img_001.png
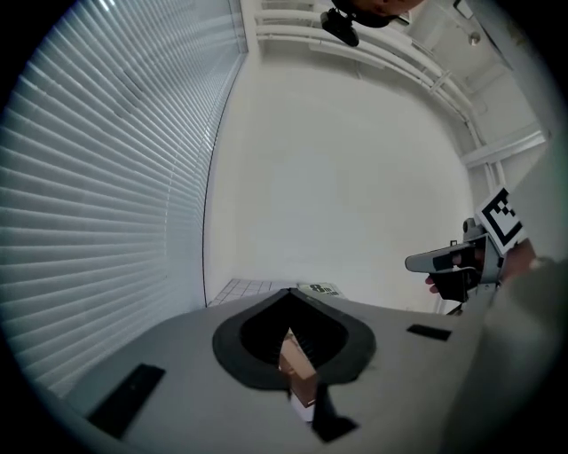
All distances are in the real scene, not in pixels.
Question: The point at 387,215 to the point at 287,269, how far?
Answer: It's about 29 inches.

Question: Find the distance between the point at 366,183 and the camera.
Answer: Roughly 31 inches.

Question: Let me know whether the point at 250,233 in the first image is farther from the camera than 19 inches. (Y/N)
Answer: Y.

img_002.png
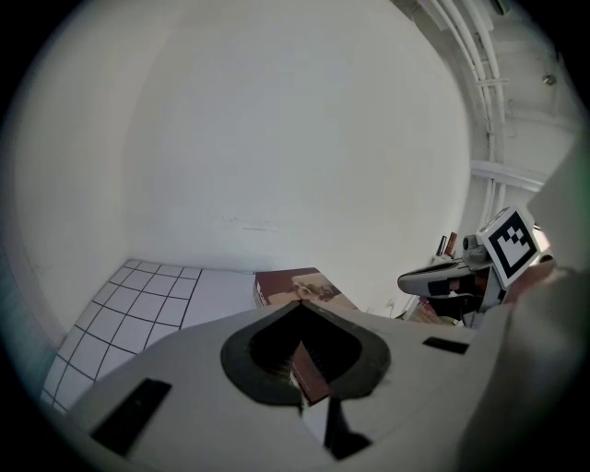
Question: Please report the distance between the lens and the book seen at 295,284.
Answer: It's roughly 11 inches from the lens.

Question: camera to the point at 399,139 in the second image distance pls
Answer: Depth: 16 inches.

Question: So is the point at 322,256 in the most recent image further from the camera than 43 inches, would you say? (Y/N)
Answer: N.

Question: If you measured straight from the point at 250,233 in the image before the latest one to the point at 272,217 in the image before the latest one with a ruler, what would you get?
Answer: Around 6 inches.

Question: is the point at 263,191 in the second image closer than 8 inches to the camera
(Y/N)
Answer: N.

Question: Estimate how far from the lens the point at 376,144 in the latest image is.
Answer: I'd say 15 inches.

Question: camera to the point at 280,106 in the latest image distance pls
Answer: 10 inches from the camera.

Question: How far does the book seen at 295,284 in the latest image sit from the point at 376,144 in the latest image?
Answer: Estimated: 20 inches.

